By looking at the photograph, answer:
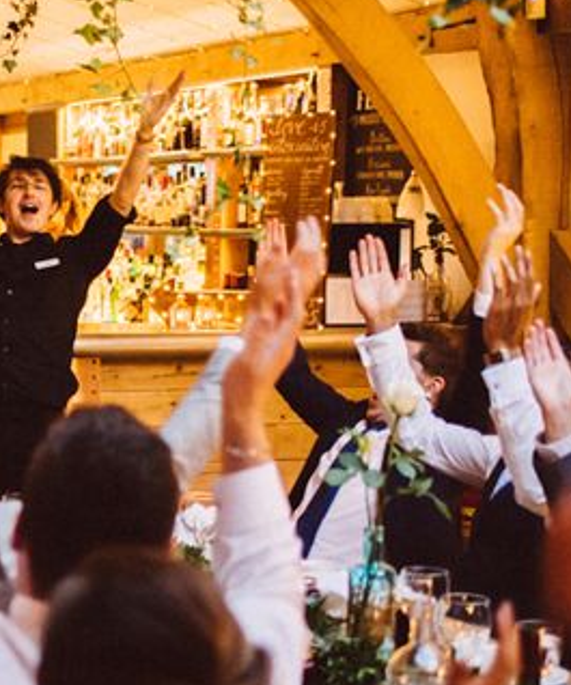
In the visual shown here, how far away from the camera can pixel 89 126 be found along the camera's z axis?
38.5 ft

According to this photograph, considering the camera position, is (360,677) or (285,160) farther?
(285,160)

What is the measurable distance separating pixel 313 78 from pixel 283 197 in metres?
0.80

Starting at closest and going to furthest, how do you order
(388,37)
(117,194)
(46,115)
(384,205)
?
(117,194) → (388,37) → (384,205) → (46,115)

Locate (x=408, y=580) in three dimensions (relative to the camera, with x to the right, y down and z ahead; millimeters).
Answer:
(221, 429, 2774)

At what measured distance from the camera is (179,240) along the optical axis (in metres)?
9.98

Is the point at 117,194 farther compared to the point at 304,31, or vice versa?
the point at 304,31

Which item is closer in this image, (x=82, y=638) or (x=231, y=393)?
(x=82, y=638)

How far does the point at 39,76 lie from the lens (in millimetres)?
12348

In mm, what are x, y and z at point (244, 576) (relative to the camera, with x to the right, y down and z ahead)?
(-47, 268, 1754)

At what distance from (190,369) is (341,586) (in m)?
3.39

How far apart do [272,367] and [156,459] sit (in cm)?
28

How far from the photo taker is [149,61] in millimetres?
10764

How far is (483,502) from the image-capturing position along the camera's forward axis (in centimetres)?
361

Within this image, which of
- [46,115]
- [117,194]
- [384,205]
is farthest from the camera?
[46,115]

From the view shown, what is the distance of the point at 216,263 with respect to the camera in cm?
976

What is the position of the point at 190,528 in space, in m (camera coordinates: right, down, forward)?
(-0.21, 0.41, 3.38)

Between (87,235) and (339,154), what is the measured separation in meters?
4.11

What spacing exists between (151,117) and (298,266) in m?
2.14

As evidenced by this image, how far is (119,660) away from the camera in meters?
1.21

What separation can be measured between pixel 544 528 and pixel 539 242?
3.89 meters

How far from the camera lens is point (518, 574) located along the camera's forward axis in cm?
348

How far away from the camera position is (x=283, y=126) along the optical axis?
8.74 m
